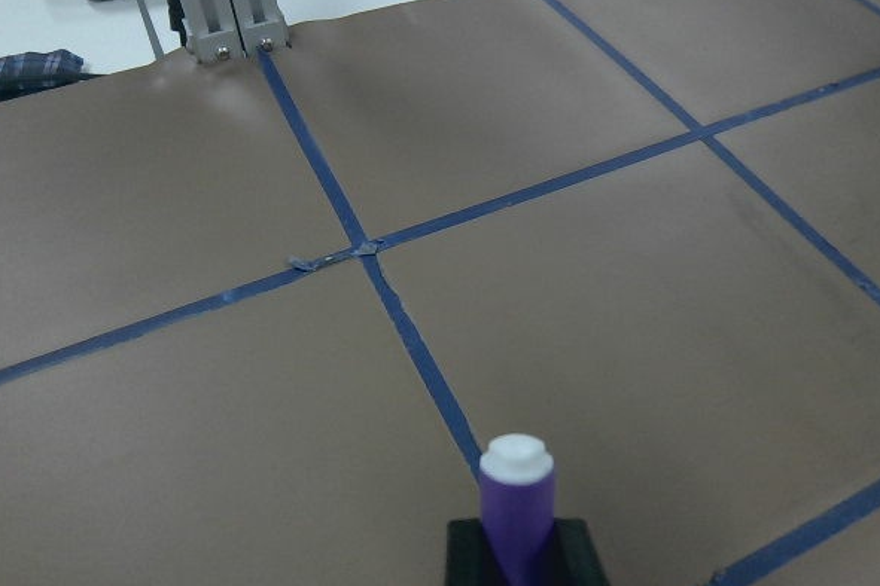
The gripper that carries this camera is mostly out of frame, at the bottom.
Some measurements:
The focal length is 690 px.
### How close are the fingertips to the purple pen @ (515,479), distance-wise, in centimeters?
About 3.4 cm straight-line.

